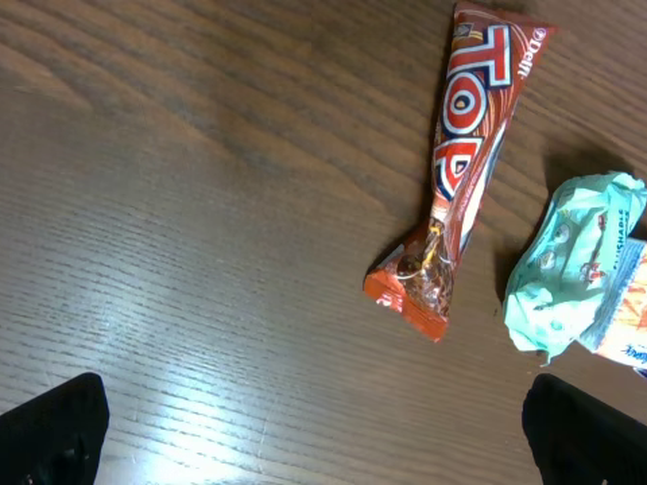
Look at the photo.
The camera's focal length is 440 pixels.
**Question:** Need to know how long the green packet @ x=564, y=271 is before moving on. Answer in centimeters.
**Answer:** 11.0 cm

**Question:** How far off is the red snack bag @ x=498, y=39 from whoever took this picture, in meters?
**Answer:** 0.210 m

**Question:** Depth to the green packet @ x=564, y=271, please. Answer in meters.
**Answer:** 0.241 m

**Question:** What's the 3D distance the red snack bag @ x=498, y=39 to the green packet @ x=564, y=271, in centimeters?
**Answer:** 12.8 cm

